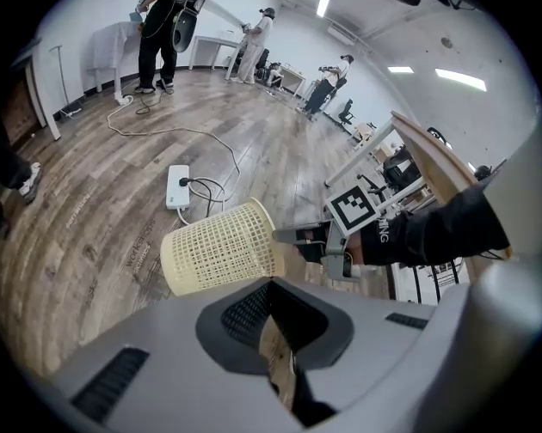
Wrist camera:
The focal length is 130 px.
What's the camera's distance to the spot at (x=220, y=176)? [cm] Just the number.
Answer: 61.0
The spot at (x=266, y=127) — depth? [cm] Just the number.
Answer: 112.4
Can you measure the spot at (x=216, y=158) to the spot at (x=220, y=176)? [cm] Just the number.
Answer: 13.8
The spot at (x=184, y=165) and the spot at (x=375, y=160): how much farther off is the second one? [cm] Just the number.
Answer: 322.9
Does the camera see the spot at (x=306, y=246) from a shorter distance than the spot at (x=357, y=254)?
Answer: no
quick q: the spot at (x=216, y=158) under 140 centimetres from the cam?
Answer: yes
